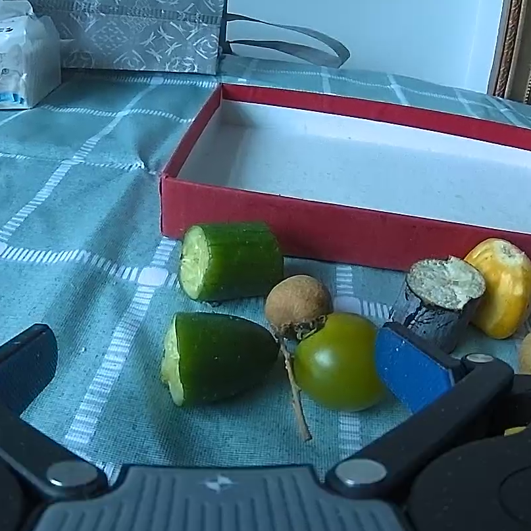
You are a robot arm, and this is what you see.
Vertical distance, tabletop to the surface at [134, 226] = 0.0 cm
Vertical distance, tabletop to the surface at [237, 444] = 0.0 cm
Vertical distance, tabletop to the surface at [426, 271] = 2.8 cm
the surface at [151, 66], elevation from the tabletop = 1.5 cm
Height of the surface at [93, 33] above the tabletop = 4.7 cm
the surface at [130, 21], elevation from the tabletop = 5.9 cm
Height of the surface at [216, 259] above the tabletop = 2.6 cm
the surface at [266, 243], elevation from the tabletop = 2.9 cm
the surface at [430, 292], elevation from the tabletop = 2.8 cm
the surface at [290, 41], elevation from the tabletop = 2.7 cm
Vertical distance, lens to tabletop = 14.4 cm
